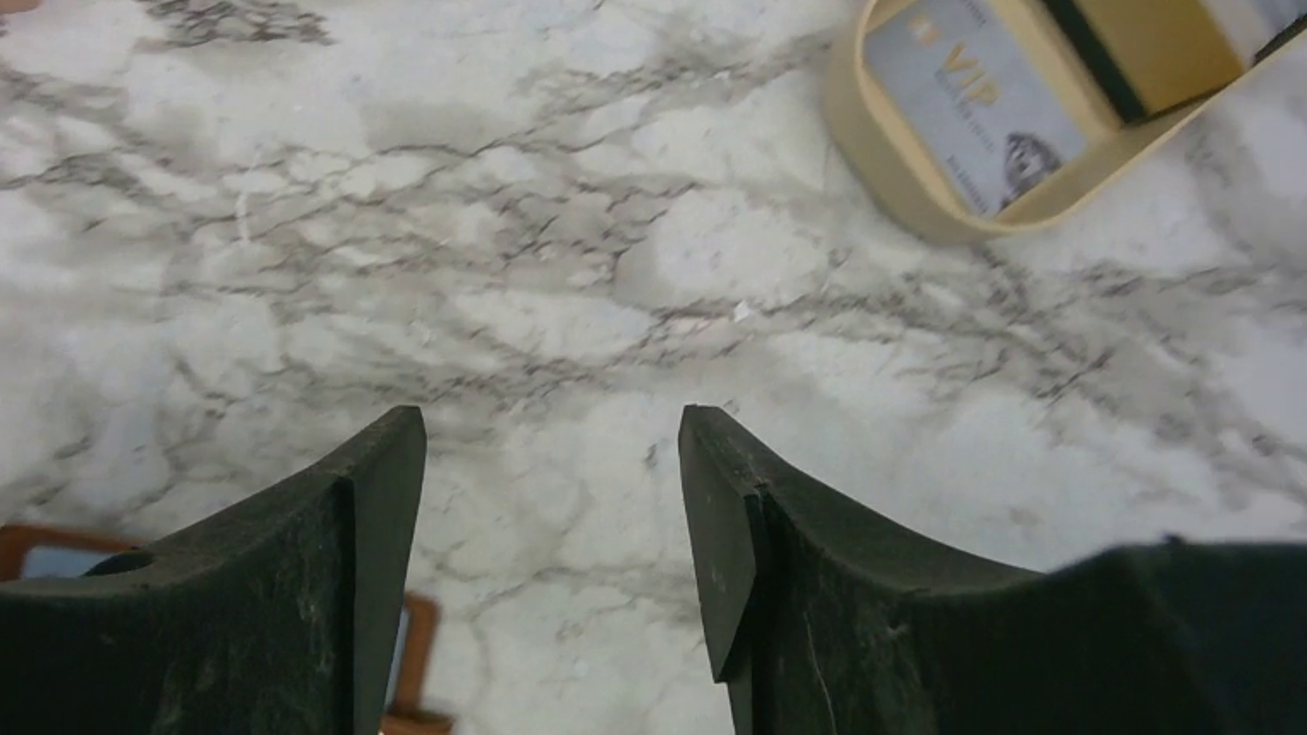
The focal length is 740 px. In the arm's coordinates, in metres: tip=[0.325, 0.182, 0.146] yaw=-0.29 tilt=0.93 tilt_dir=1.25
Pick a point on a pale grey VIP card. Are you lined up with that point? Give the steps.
Pale grey VIP card: pixel (972, 94)
Going straight down, the gripper lands at: (550, 398)
Offset right in the image ≈ 0.164 m
Offset up in the image ≈ 0.116 m
Image right, in the arm's axes = (cos(yaw), sin(yaw)) = (cos(-0.29), sin(-0.29)) = (0.958, -0.286)
Image up, in the arm's axes = (-sin(yaw), cos(yaw)) = (0.286, 0.958)
Move = offset right · image right + offset up · image up = 0.164 · (0.958, -0.286) + 0.116 · (0.286, 0.958) = (0.190, 0.064) m
Target = tip + move = (0.325, 0.182) + (0.190, 0.064) = (0.515, 0.246) m
Length of the move = √(0.190² + 0.064²) = 0.200 m
Lined up (within 0.02 m)? 0.200 ≥ 0.02, so no
